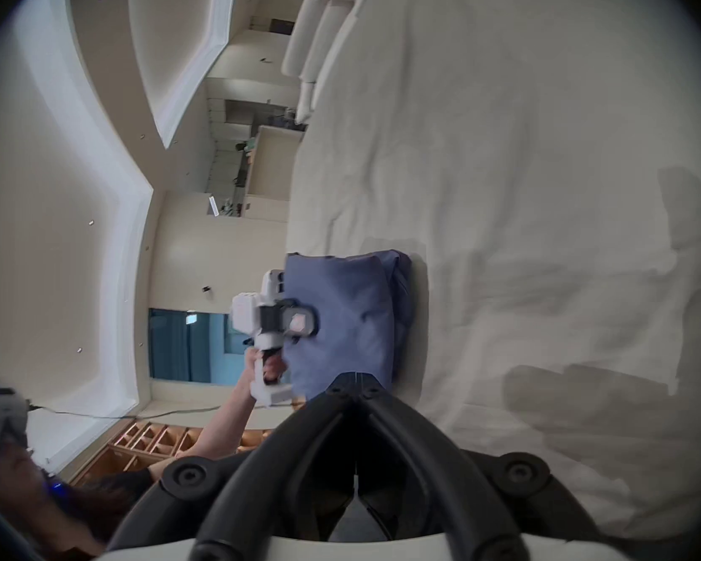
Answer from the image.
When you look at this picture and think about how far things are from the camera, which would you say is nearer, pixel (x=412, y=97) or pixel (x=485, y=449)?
pixel (x=485, y=449)
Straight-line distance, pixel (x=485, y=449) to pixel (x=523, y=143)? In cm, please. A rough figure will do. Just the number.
28
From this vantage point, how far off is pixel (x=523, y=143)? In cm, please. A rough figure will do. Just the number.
15
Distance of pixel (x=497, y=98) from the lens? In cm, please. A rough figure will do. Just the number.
16
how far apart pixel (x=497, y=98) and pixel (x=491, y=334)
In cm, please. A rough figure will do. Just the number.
23
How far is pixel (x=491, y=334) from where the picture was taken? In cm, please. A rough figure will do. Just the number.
19
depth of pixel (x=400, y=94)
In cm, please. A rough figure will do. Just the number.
34
